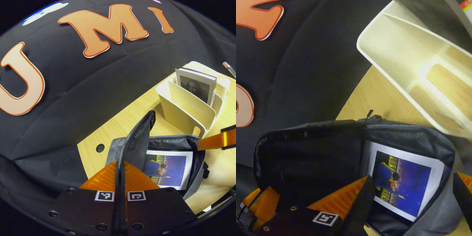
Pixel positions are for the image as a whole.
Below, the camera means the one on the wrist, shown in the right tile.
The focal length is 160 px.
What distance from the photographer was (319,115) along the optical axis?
631 millimetres

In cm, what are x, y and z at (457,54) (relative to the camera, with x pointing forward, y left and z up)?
(24.6, -20.7, 15.7)

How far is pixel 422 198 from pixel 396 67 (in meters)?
0.301

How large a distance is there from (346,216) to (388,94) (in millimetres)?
398

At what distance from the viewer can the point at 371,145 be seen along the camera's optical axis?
36.1 centimetres

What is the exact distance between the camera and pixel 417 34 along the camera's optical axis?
9.96 inches

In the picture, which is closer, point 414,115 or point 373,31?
point 373,31

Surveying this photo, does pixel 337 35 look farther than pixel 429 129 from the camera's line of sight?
Yes

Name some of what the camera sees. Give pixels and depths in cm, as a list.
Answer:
- thin book (402, 181): 27.7 cm
- cream plastic bookshelf (434, 78): 29.8 cm

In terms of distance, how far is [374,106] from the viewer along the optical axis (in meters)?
0.484

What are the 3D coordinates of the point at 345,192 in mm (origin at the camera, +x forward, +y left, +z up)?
(120, 12, -71)

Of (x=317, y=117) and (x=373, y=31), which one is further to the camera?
(x=317, y=117)

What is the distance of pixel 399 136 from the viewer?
282 millimetres

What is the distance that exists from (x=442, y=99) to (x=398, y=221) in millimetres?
323

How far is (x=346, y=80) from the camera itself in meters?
0.581

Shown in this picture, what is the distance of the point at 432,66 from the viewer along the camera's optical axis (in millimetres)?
303

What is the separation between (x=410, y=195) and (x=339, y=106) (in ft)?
1.599

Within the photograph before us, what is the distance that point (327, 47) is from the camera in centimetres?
44.6
